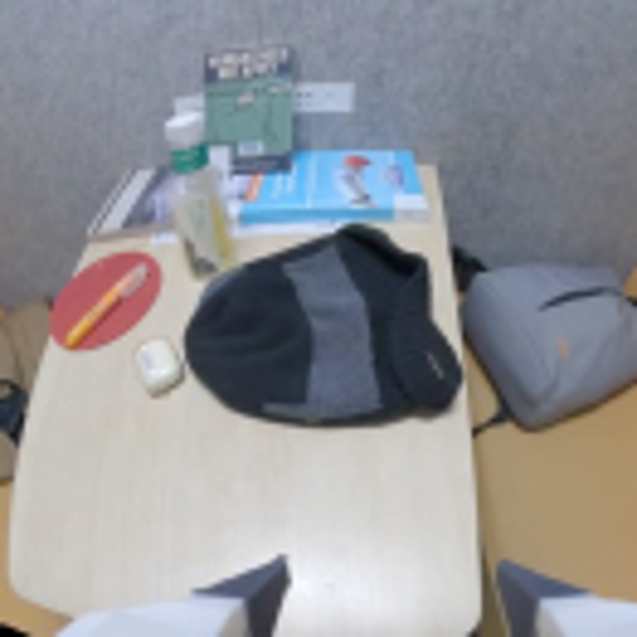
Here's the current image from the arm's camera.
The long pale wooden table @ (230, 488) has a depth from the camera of 0.335 m.
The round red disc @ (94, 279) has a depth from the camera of 0.539 m.
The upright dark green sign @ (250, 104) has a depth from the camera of 0.588 m.
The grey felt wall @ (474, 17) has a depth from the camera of 0.487 m.
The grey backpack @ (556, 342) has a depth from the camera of 0.588 m.
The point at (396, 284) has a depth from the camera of 0.447 m.
